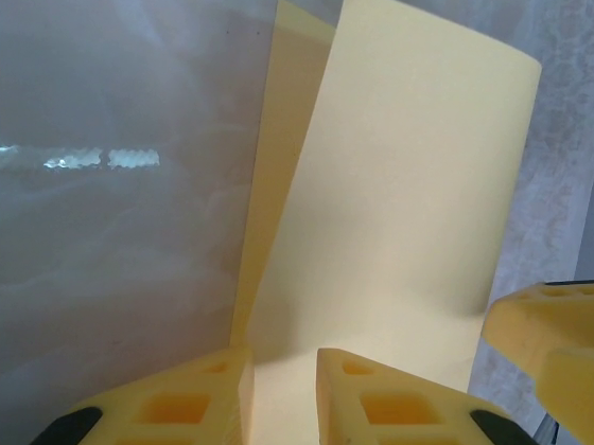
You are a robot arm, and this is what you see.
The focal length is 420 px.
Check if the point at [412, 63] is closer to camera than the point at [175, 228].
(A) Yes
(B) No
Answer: B
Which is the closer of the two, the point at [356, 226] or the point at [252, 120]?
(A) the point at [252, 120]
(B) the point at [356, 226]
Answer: A
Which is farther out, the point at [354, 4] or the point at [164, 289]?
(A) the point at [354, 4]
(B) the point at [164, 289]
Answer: A
